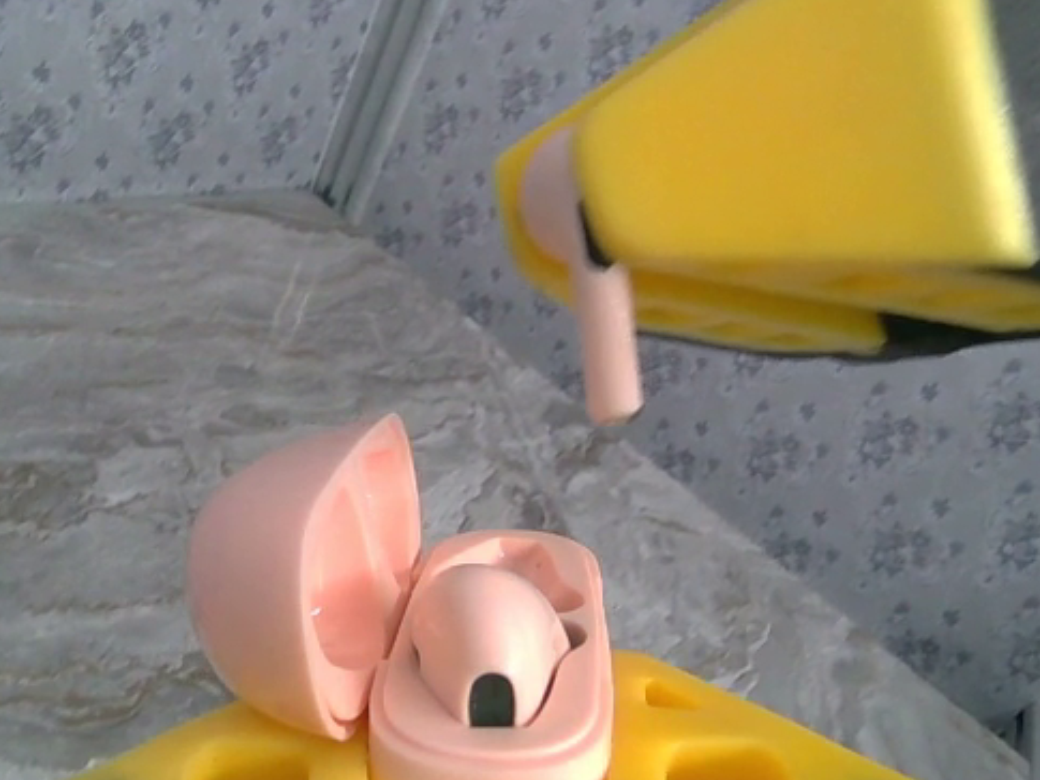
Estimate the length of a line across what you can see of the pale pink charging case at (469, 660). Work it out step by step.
True size ≈ 3.4 cm
Edge pixels: (214, 664), (608, 658)
Size in pixels = √((608 - 214)² + (664 - 658)²) = 394 px
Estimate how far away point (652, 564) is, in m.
0.54
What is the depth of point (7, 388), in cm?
42.3
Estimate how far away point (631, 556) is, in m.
0.54
